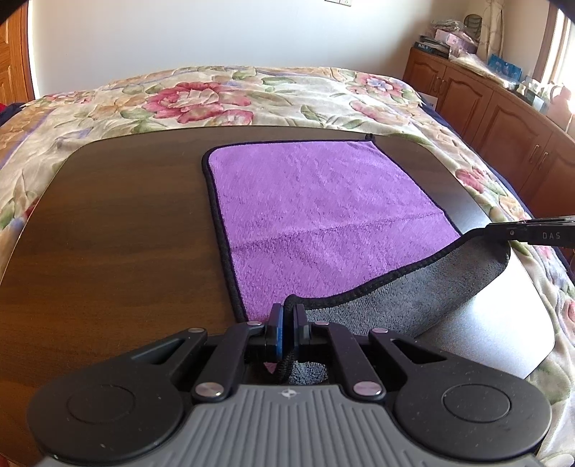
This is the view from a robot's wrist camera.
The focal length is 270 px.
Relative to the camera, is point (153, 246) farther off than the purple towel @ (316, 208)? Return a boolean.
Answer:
false
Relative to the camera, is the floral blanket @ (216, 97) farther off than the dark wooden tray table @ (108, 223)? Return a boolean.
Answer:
true
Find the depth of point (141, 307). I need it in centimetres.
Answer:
17.0
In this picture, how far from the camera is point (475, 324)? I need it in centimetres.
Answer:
19.9
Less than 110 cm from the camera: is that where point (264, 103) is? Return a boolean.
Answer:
true
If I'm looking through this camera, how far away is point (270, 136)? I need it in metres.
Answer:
0.363
